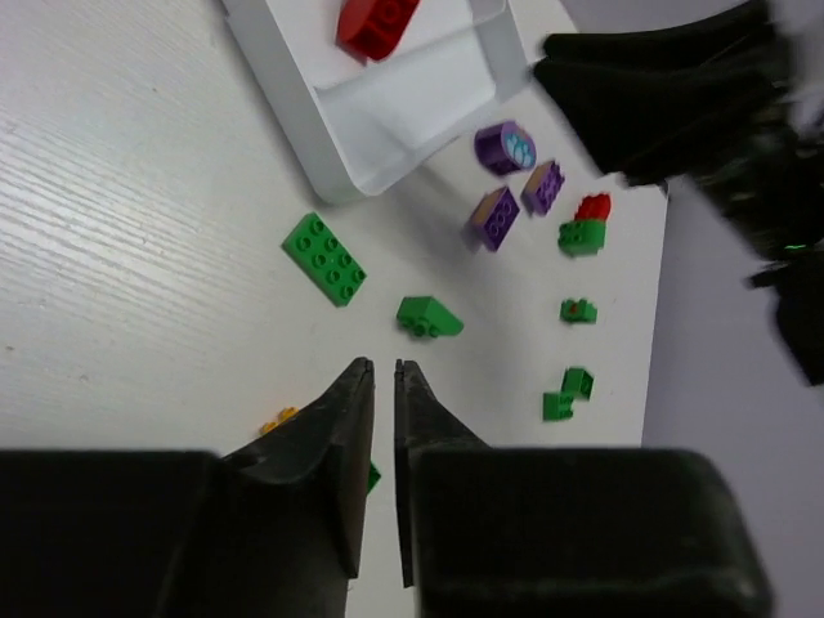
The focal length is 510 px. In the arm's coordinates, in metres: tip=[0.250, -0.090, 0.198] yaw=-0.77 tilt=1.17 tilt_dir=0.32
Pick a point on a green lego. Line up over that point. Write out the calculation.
Green lego: at (310, 245)
Going straight down, the gripper lands at: (144, 358)
Offset right in the image ≈ 0.097 m
Offset up in the image ≈ 0.075 m
Image right, in the arm's axes = (cos(yaw), sin(yaw)) = (cos(-0.77), sin(-0.77)) = (0.718, -0.696)
Image up, in the arm's axes = (-sin(yaw), cos(yaw)) = (0.696, 0.718)
Move = offset right * image right + offset up * image up = 0.097 * (0.718, -0.696) + 0.075 * (0.696, 0.718) = (0.122, -0.014) m
Goal = tip + move = (0.250, -0.090) + (0.122, -0.014) = (0.372, -0.104) m
Length of the move = sqrt(0.122^2 + (-0.014)^2) = 0.123 m
Already lined up (within 0.02 m)? 0.123 >= 0.02, so no
